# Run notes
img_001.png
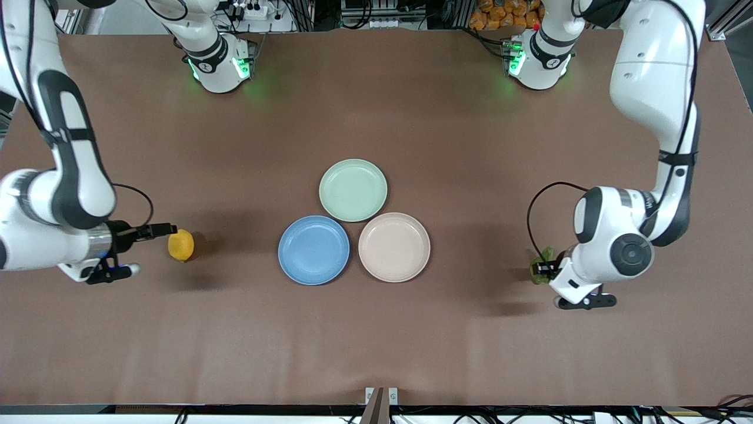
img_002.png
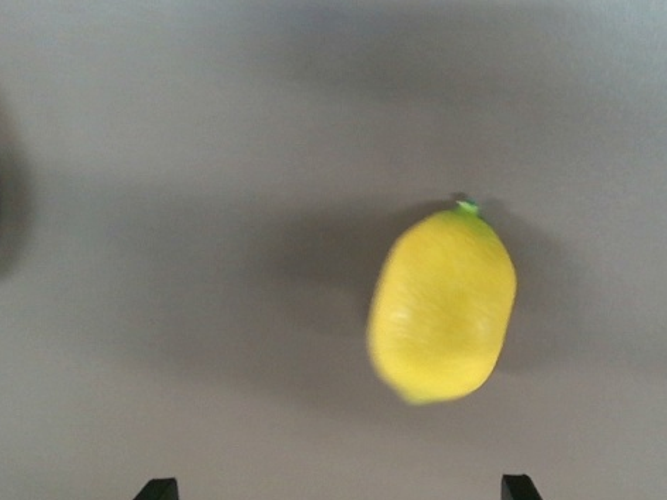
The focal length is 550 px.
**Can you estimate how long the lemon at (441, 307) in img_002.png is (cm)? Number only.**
10.1

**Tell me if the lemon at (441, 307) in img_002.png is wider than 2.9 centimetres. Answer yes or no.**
Yes

